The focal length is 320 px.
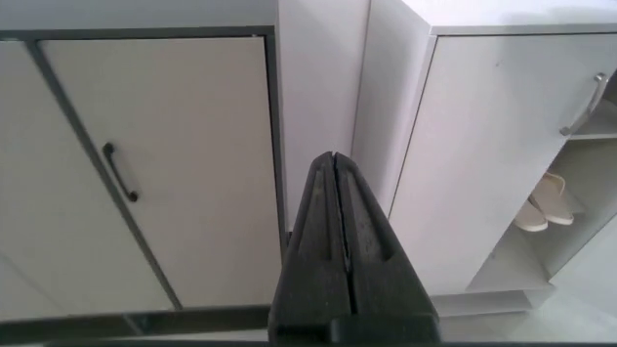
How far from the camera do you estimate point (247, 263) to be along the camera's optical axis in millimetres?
632

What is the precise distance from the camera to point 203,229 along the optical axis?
554 millimetres

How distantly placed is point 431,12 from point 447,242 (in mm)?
434

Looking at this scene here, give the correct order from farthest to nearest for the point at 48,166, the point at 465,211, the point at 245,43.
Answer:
the point at 465,211 > the point at 48,166 > the point at 245,43

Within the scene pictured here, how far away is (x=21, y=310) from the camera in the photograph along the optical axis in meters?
0.721

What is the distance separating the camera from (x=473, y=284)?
82.7 cm

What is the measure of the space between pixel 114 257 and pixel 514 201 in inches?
28.72

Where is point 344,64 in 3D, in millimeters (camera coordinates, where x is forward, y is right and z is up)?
(665, 71, 223)

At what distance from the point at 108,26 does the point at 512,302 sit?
109.9 centimetres

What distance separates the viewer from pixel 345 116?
0.749 m

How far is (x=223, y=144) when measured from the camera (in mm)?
435

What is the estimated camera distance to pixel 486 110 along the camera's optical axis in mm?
430

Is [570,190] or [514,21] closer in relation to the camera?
[514,21]

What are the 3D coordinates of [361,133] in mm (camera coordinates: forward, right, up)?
(698, 112, 86)

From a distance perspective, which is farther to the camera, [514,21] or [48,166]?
[48,166]

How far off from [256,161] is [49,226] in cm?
38.1

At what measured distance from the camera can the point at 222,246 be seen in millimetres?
590

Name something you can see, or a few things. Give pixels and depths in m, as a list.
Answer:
- white door panel (494, 163): 0.500 m
- metal handle (588, 109): 0.438 m
